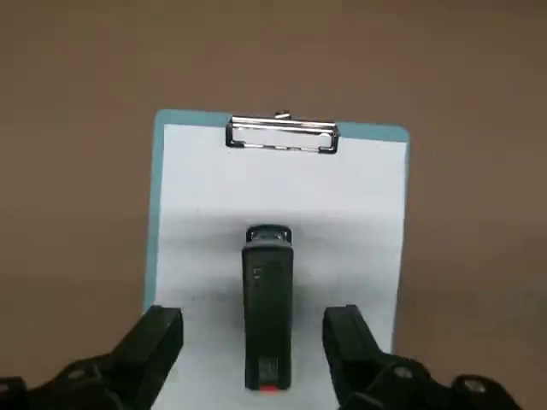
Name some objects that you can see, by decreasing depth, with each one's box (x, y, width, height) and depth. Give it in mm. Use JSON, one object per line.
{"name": "white paper sheet", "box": [154, 125, 252, 285], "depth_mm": 288}
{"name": "blue clipboard", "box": [144, 109, 266, 201], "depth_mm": 284}
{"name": "black stapler", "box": [242, 225, 51, 166], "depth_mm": 202}

